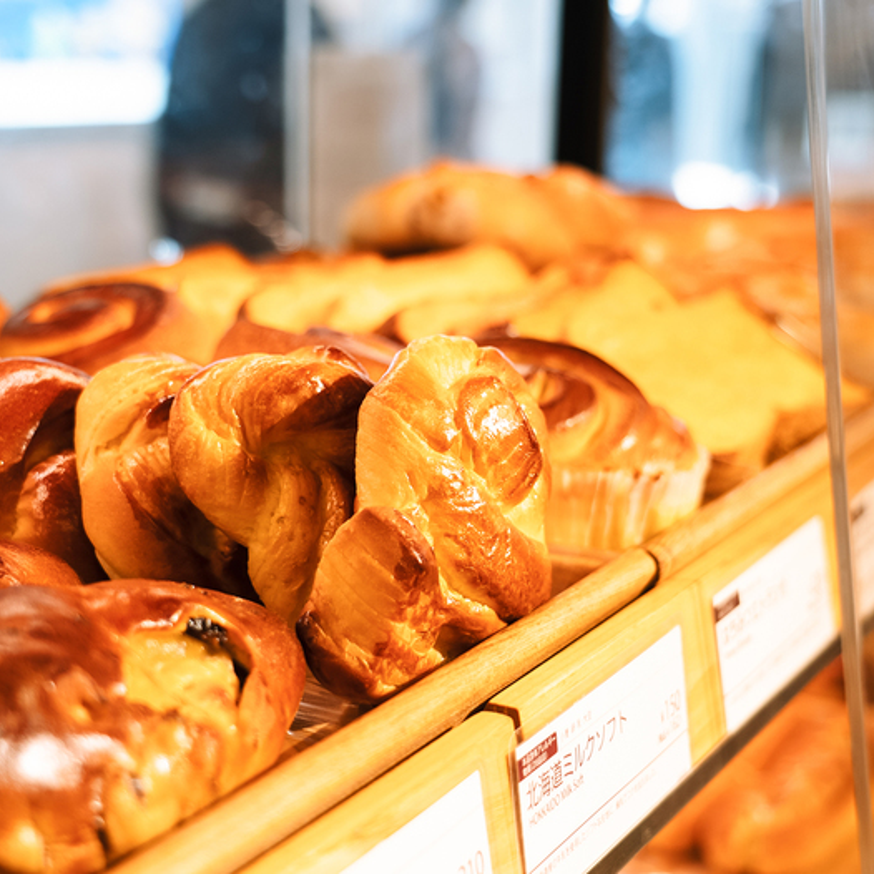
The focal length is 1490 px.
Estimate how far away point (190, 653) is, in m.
0.362
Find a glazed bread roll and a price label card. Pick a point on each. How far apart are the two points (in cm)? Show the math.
Glazed bread roll: pixel (434, 520), depth ≈ 40.3 cm
Price label card: pixel (773, 622), depth ≈ 54.3 cm
Gap across the image ≈ 13.3 cm
Depth gap = 54.3 − 40.3 = 14.0 cm
Total distance = √(gap across the image² + depth gap²) = √(13.3² + 14.0²) = 19.3 cm
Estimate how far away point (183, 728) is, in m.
0.343
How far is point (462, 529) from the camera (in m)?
0.407
